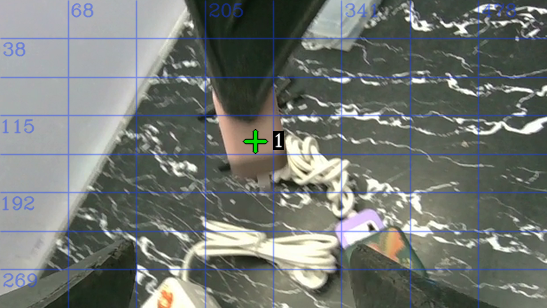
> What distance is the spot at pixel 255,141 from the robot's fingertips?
0.047 metres.
